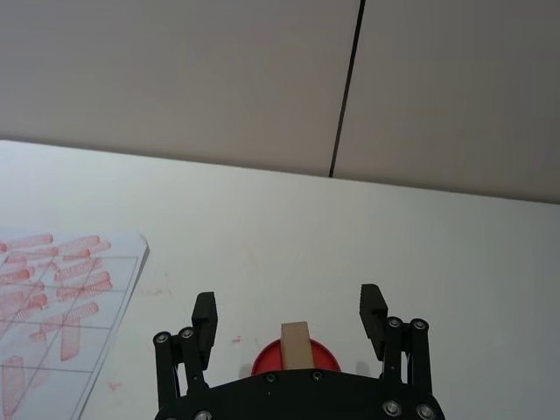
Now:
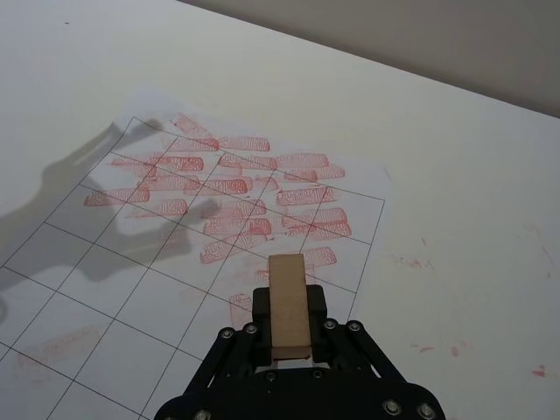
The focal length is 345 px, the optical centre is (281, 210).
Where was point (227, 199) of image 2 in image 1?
[10, 287]
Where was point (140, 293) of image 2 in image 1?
out of view
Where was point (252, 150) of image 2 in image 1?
[36, 246]
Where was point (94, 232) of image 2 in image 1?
out of view
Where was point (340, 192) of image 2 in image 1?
[106, 260]
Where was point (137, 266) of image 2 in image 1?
out of view
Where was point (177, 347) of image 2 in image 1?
out of view
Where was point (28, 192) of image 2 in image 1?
out of view
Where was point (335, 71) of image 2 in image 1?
[114, 175]
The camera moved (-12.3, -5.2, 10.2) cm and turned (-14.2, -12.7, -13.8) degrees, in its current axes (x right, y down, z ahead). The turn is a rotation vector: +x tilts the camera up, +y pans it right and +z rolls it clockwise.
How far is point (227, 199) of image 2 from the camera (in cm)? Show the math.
Same point in image 1: (10, 287)
Lens distortion: small
Without the rotation = (10, 287) rotated by (14.2, 12.7, 13.8) degrees = (118, 147)
Disparity in x = 118 - 227 = -109 px
Pixels from centre = 118 - 281 = -163 px
Depth = (focal length · move right - pixels from centre · move ahead) / disparity = (345 · (-12.3) - (-163) · 10.2) / (-109) = (-4243.5 - (-1662.6)) / (-109) = -2580.9 / (-109) = 23.7 cm
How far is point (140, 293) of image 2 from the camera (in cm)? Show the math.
Same point in image 1: out of view, so can't triangulate
Depth by eye ≈ 20.4 cm
